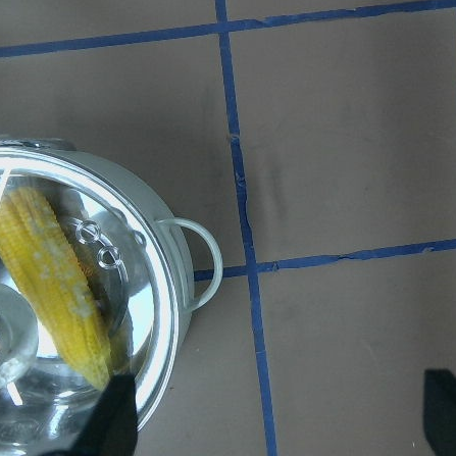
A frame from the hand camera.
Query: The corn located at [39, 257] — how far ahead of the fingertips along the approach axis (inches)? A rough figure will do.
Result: 8
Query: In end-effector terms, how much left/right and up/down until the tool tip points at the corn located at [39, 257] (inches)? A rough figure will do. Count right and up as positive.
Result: [-7, 0]
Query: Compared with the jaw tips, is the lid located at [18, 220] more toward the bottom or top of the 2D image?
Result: top
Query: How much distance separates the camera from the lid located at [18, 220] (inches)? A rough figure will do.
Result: 14
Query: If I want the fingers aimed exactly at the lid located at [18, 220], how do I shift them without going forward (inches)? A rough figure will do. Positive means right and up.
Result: [-7, 1]
